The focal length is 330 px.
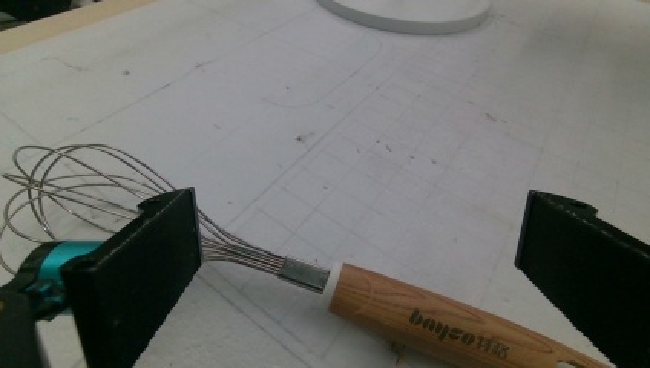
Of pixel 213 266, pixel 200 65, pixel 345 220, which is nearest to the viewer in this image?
pixel 213 266

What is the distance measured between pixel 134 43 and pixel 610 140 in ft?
1.276

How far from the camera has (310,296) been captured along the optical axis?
154 mm

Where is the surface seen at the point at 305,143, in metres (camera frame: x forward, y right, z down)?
(0.219, -0.013, -0.027)

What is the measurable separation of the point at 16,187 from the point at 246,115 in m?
0.135

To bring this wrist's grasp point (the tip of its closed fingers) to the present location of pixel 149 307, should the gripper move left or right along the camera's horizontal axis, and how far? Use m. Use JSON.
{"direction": "left", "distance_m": 0.047}

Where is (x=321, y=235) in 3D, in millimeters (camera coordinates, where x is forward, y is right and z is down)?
(175, -2, 27)

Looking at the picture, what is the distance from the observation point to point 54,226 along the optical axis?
16.7cm

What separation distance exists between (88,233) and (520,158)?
262 millimetres

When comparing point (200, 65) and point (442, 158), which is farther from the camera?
point (200, 65)

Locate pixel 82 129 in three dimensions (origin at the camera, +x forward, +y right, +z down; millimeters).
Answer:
(213, -157, -35)

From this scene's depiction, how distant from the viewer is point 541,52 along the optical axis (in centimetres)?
32.5

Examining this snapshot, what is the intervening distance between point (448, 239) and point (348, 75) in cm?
16.0

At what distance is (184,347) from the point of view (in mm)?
136

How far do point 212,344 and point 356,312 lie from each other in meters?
0.061

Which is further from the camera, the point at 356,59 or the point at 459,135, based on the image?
the point at 356,59

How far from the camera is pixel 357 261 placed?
167mm

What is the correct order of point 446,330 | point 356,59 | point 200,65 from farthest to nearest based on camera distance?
1. point 356,59
2. point 200,65
3. point 446,330

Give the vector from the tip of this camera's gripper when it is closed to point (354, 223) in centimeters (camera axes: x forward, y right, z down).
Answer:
(6.8, 0.7, 1.4)

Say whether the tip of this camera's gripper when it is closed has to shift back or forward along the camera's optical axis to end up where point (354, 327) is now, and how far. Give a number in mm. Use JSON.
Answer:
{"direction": "forward", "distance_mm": 32}

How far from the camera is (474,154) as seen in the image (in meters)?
0.224

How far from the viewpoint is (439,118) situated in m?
0.247

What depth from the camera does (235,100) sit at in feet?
0.798

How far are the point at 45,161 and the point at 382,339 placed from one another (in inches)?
8.34

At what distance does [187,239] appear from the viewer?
0.086 m

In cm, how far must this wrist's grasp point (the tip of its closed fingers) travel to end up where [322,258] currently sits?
6.2
